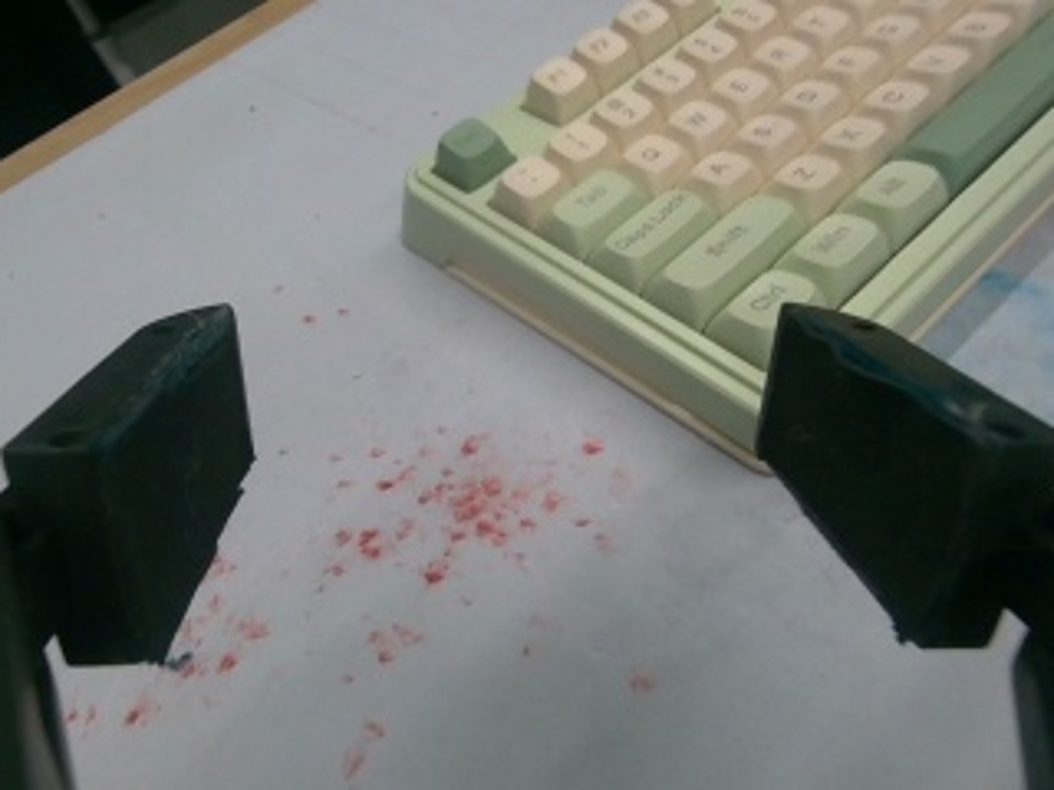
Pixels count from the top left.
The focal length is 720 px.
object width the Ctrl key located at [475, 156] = 2.0cm
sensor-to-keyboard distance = 18.8cm
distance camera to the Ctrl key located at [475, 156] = 20.8cm
